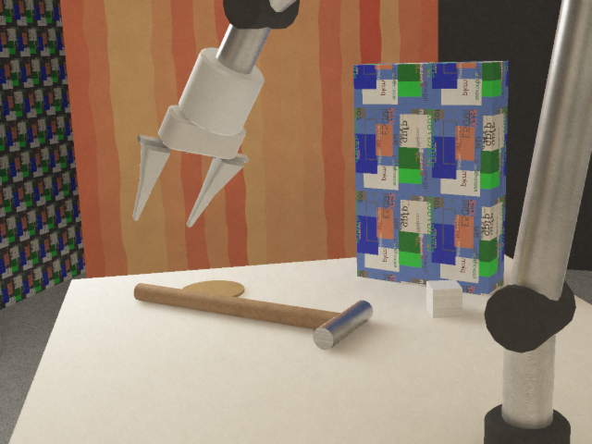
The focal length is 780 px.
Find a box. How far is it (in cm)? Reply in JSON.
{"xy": [431, 172], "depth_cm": 107.9}
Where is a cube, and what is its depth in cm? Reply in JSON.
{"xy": [444, 299], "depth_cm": 98.6}
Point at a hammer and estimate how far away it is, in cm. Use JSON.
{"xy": [264, 311], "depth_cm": 98.4}
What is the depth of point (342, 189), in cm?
157.4
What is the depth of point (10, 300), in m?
3.97
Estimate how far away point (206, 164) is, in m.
1.52
